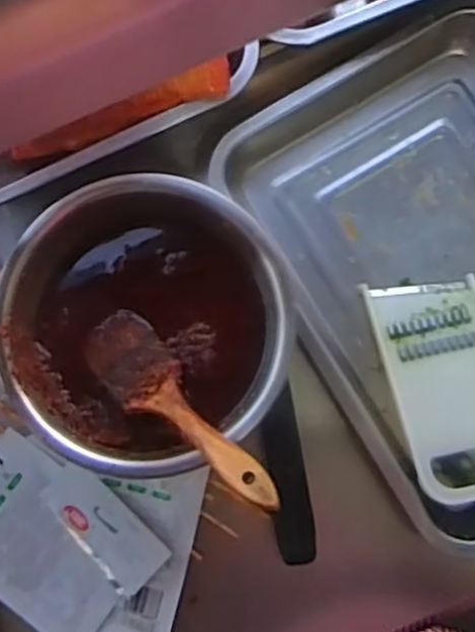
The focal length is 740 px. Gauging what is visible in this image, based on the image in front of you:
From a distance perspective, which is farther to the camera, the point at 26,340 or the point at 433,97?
the point at 433,97

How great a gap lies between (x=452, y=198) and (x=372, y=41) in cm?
13.5

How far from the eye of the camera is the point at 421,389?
539 mm

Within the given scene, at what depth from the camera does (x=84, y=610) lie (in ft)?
1.722

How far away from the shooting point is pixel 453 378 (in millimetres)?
541

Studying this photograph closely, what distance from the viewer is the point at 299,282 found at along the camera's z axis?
0.566 meters

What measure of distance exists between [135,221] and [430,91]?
25.9 centimetres

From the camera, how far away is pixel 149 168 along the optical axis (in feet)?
2.020

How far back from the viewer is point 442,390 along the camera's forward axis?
1.770 feet

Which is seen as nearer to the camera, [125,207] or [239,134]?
[125,207]

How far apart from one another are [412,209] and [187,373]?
21.9cm

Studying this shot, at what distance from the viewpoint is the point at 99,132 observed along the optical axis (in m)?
0.536

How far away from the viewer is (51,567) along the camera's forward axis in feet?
1.740

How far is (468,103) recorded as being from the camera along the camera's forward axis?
0.583 meters

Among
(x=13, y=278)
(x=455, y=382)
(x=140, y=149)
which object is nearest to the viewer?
(x=13, y=278)

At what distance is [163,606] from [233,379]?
0.171m

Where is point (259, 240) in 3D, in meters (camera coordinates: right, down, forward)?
(0.014, -0.050, 0.489)

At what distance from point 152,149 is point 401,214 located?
0.689ft

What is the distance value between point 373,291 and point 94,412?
227 millimetres

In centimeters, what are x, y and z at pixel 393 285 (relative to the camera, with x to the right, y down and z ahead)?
(11.9, -2.4, 56.9)

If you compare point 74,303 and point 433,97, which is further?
point 433,97

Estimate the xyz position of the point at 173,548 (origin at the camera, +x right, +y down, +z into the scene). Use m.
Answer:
(-0.046, 0.166, 0.527)

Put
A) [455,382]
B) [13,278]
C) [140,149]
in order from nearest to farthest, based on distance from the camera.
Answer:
[13,278] < [455,382] < [140,149]
